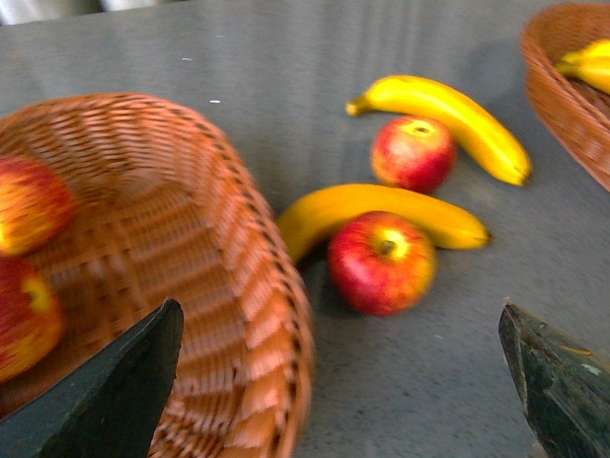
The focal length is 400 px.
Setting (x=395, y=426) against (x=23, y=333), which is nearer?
(x=23, y=333)

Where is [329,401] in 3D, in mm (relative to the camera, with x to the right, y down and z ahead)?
(16, 114, 260)

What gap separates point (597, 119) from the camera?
34.4cm

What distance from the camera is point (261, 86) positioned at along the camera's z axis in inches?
18.06

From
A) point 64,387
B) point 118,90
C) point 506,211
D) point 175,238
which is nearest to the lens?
point 64,387

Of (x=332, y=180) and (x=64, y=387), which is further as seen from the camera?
(x=332, y=180)

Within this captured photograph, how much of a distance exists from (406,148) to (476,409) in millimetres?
199

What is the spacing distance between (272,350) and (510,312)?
0.493ft

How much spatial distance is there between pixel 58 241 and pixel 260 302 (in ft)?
0.556

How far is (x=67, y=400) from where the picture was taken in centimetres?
6.4

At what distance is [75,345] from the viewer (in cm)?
25.2

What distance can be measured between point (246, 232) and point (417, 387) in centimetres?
15.6

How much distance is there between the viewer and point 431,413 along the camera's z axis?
0.258 m

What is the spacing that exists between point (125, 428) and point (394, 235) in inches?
8.51

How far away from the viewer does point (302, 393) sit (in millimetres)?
193

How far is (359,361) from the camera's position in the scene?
27.5 cm

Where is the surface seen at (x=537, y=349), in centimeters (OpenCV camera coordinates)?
(4.9, 2.6, 8.3)

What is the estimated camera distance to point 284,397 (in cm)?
19.1

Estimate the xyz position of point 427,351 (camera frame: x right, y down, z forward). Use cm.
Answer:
(8.9, 8.9, 28.3)

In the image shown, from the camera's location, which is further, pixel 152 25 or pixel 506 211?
pixel 152 25

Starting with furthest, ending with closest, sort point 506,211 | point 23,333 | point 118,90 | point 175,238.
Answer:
point 118,90 > point 506,211 > point 175,238 > point 23,333

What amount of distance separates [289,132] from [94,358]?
1.188 ft

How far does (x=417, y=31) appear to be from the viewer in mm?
551
